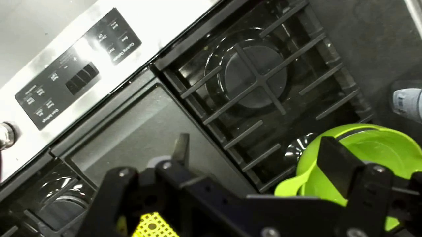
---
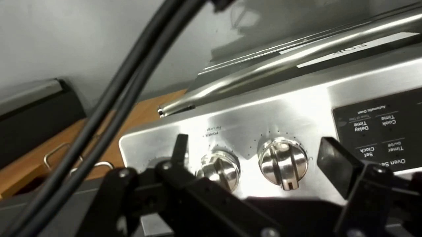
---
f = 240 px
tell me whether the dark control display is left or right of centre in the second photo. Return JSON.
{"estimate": "right"}

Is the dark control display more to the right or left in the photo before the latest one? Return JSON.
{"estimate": "left"}

